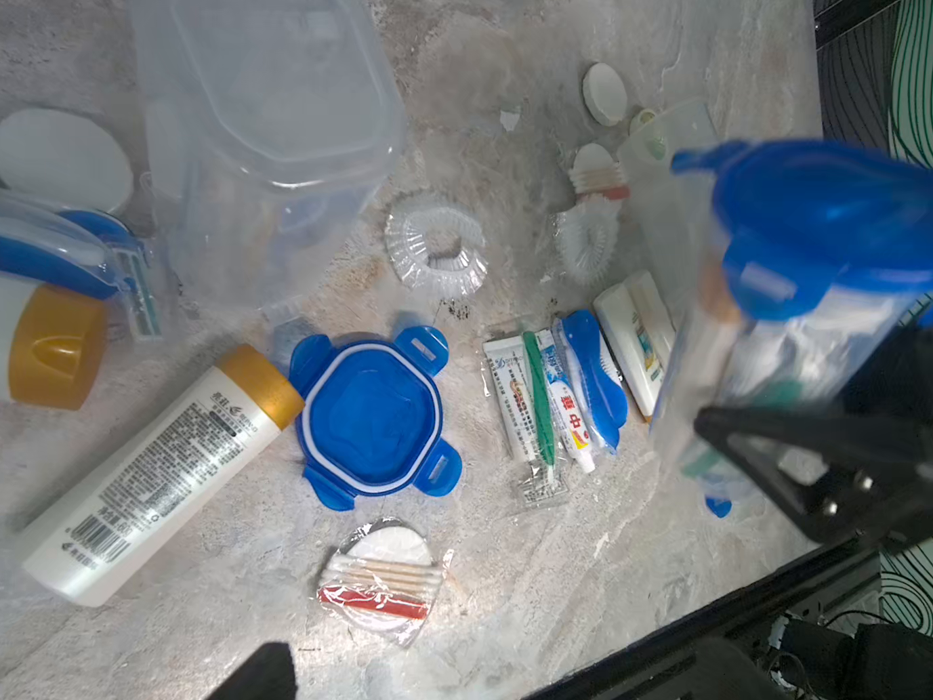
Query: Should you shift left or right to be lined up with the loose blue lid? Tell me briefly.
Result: left
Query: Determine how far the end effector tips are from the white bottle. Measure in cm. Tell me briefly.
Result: Around 18.2 centimetres, I'd say.
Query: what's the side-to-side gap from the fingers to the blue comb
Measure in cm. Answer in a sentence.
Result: I'd say 8.2 centimetres to the right.
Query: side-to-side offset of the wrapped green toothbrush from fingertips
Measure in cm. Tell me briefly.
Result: About 3.3 centimetres to the right.
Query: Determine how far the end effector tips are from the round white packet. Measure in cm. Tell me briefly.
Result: Approximately 19.2 centimetres.
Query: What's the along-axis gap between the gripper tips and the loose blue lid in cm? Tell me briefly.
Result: Approximately 17.7 centimetres.
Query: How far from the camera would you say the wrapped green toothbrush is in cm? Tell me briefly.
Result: Roughly 33.4 centimetres from the viewpoint.
